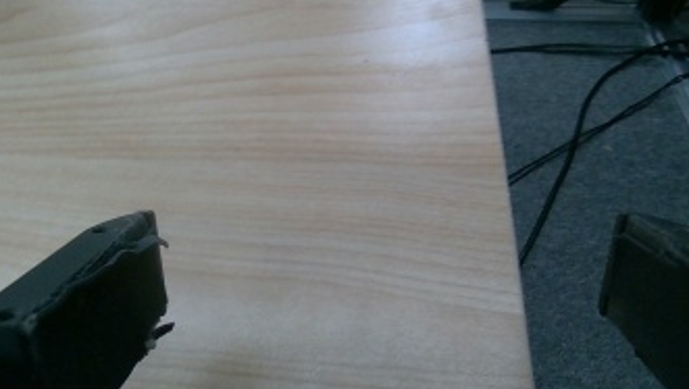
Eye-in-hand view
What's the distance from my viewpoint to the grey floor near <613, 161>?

About 93.4 cm from the camera.

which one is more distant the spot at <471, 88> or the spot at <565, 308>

The spot at <565, 308>.

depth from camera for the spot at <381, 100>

Roughly 15.6 cm.

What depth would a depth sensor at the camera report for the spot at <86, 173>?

Its depth is about 14.3 cm.

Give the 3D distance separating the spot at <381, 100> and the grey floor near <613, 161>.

Roughly 95.0 cm.

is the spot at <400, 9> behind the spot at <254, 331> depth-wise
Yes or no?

yes

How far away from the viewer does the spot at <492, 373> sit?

Roughly 10.2 cm.

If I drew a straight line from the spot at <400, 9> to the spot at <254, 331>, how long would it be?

Looks like 14.2 cm.

